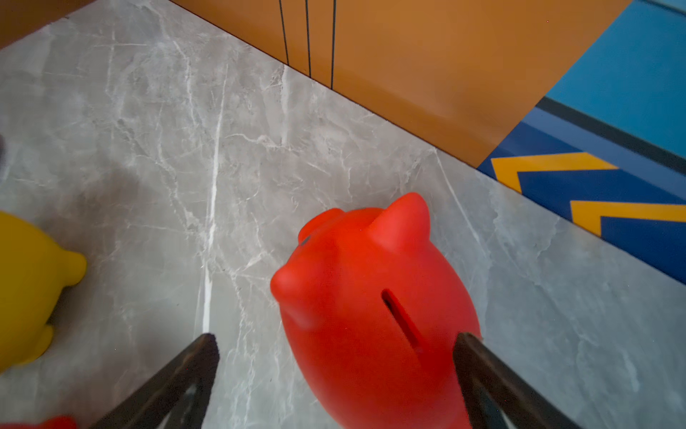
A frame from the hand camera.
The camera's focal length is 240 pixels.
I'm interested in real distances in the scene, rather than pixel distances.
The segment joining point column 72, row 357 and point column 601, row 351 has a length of 403 mm.
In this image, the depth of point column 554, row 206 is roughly 255 mm.
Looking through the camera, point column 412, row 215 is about 117 mm away.
